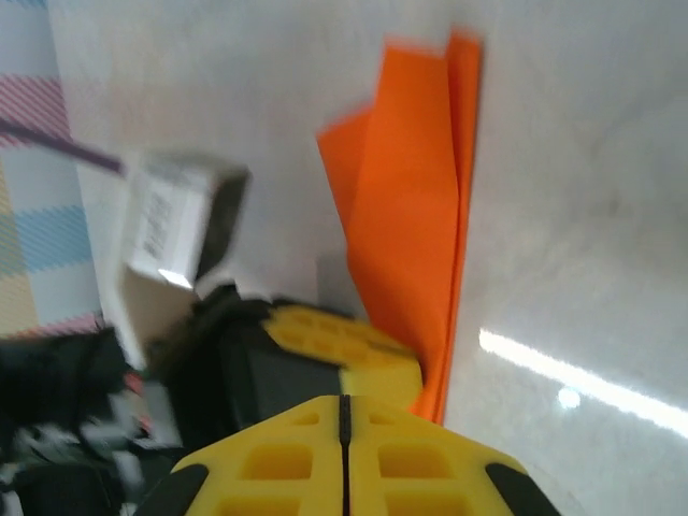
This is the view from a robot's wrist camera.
(1) Find the real distance, not the image one, between the white block at (172,220) and the point at (542,436).
A: 7 centimeters
B: 2 centimeters
C: 3 centimeters
D: 14 centimeters
Solution: D
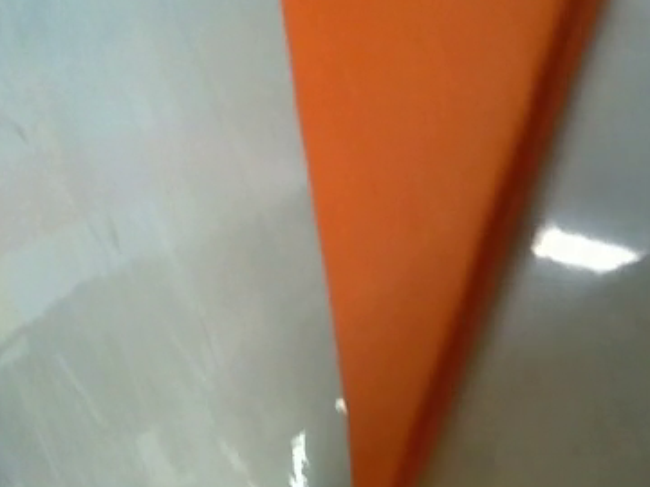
(2) Find the real distance, not the image one, between the point at (396,237) and the sheet at (437,150). Measure in cm. A rough figure will do.
Solution: 1 centimeter
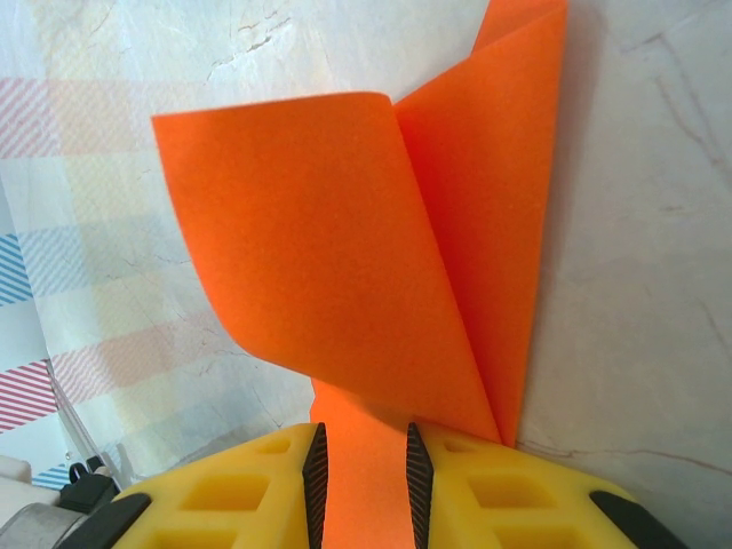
(3) Find the real distance, not the image one, between the paper at (333,253) and the point at (573,462).
A: 3 centimeters
B: 5 centimeters
C: 10 centimeters
Solution: B
